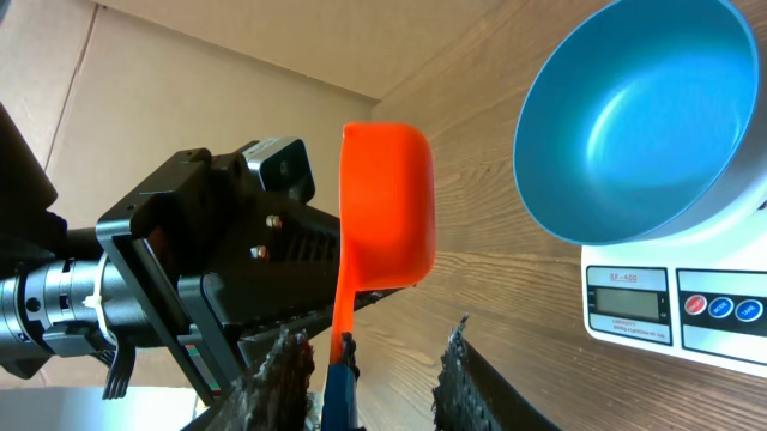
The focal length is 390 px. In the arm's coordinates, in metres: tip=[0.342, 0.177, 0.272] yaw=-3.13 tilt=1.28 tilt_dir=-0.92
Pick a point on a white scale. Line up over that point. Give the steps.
White scale: pixel (675, 287)
Spot straight below the gripper: (379, 356)
Error right in the picture: about -0.060 m (measured parallel to the ground, though from here the point appears right of the landing spot)
Error up in the picture: about 0.063 m
Picture right, in the arm's axes = (cos(yaw), sin(yaw)) = (cos(-3.13), sin(-3.13)) = (-1.000, -0.012)
Picture up, in the arm's axes = (-sin(yaw), cos(yaw)) = (0.012, -1.000)
Move = error right * picture right + error up * picture up = -0.060 * (-1.000, -0.012) + 0.063 * (0.012, -1.000) = (0.061, -0.062) m
New position = tip + move = (0.342, 0.177) + (0.061, -0.062) = (0.403, 0.115) m
Length of the move = sqrt(0.061^2 + (-0.062)^2) = 0.087 m
Lined up before moving (within 0.02 m)? 0.087 >= 0.02, so no
